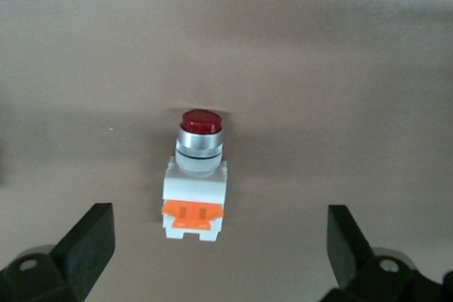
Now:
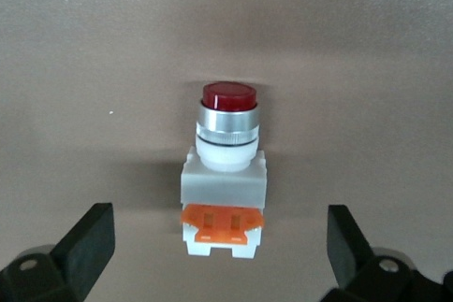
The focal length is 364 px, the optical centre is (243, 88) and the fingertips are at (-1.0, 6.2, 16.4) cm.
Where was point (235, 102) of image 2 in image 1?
[205, 127]
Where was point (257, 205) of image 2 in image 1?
[219, 201]
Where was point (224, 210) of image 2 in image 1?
[195, 205]
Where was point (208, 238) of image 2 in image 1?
[182, 225]
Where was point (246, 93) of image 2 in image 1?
[214, 121]
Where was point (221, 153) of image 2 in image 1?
[193, 164]
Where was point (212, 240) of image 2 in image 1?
[185, 227]
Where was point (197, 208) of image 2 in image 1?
[174, 203]
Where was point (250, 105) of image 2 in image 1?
[217, 129]
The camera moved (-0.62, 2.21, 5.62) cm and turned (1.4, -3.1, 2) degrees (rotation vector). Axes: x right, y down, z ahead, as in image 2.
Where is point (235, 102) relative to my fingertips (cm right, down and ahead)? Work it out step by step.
Same point in image 1: (205, 127)
Lens distortion: small
Without the rotation = (205, 127) rotated by (-1.4, 3.1, -2) degrees = (226, 137)
Shift in y = 137 - 102 = 35 px
Pixels from centre = 137 - 88 = 49 px
Depth = (focal length * move down - pixels from centre * move ahead) / shift = (364 * 2.21 - 49 * 5.62) / 35 = (804.44 - 275.38) / 35 = 529.06 / 35 = 15.1 cm
Right of the camera = (x - centre x) * depth / focal length = (235 - 243) * 15.1 / 364 = -0.3 cm
Down from the camera = (y - centre y) * depth / focal length = (102 - 88) * 15.1 / 364 = 0.6 cm
From the fingertips = (right, down, depth) - fingertips = (-0.3, 0.6, 15.1) - (-1.0, 6.2, 16.4) = (0.7, -5.6, -1.3) cm
If I closed now, would that point be between the fingertips? no
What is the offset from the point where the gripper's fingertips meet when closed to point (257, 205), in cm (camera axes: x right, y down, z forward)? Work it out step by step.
Same point in image 1: (219, 201)
Lens distortion: small
Without the rotation = (219, 201) rotated by (-1.4, 3.1, -2) degrees = (243, 211)
Shift in x = 243 - 257 = -14 px
Pixels from centre = 243 - 243 = 0 px
Depth = (focal length * move right - pixels from centre * move ahead) / shift = (364 * (-0.62) - 0 * 5.62) / (-14) = (-225.68 - 0) / (-14) = -225.68 / (-14) = 16.1 cm
Right of the camera = (x - centre x) * depth / focal length = (257 - 243) * 16.1 / 364 = 0.6 cm
Down from the camera = (y - centre y) * depth / focal length = (205 - 88) * 16.1 / 364 = 5.2 cm
From the fingertips = (right, down, depth) - fingertips = (0.6, 5.2, 16.1) - (-1.0, 6.2, 16.4) = (1.6, -1.0, -0.3) cm
If I closed now, would that point be between the fingertips? maybe
